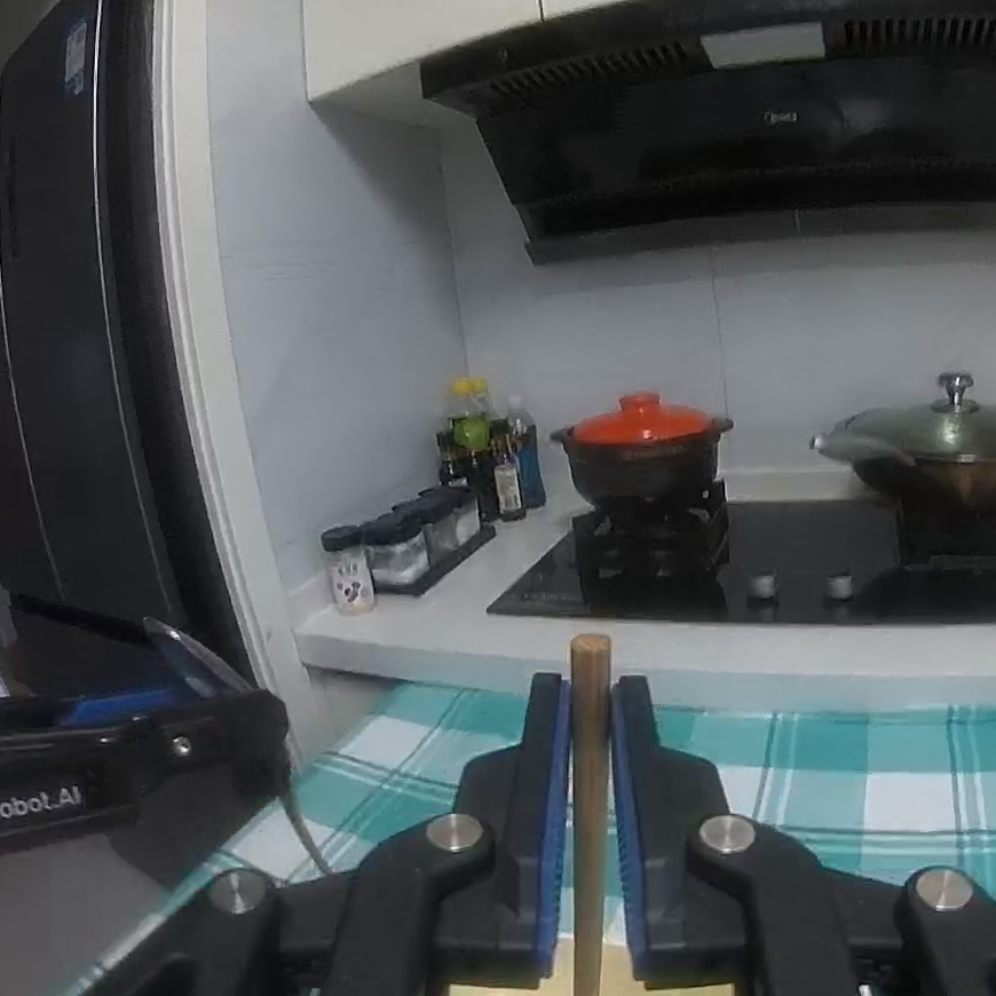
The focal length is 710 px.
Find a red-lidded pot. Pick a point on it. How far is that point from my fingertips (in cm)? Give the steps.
Where the fingertips would meet: pixel (590, 701), depth ≈ 12.9 cm
Red-lidded pot: pixel (645, 451), depth ≈ 86.9 cm
Forward = object depth − fingertip depth = 86.9 − 12.9 = 74.0 cm
Right of the fingertips ≈ 7.3 cm
Down from the fingertips ≈ -10.6 cm
Total distance = √(forward² + right² + down²) = √(74.0² + 7.3² + (-10.6)²) = 75.1 cm
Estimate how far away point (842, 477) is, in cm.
111.4
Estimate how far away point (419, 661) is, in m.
0.788
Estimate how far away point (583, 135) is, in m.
0.913
